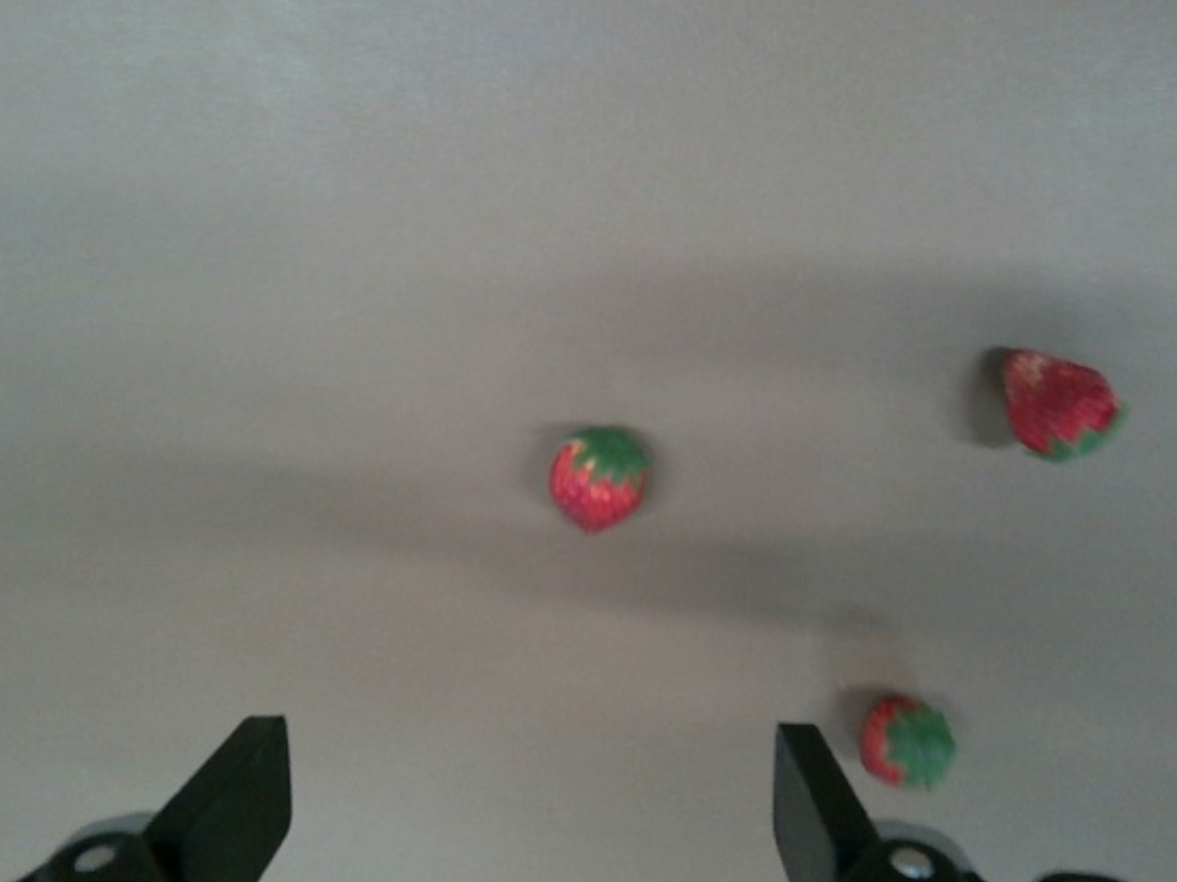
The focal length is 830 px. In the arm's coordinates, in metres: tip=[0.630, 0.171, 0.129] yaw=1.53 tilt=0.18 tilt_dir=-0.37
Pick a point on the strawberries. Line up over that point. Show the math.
Strawberries: pixel (600, 478)
Spot straight below the gripper: (577, 524)
Gap right in the picture ≈ 0.008 m
Gap up in the picture ≈ 0.016 m
Picture right, in the arm's axes = (cos(yaw), sin(yaw)) = (cos(1.53), sin(1.53)) = (0.041, 0.999)
Picture up, in the arm's axes = (-sin(yaw), cos(yaw)) = (-0.999, 0.041)
Move = gap right × picture right + gap up × picture up = 0.008 × (0.041, 0.999) + 0.016 × (-0.999, 0.041) = (-0.016, 0.009) m
Goal = tip + move = (0.630, 0.171) + (-0.016, 0.009) = (0.614, 0.180) m
Distance to move = √((-0.016)² + 0.009²) = 0.018 m
Lined up before moving (within 0.02 m)? 0.018 < 0.02, so yes
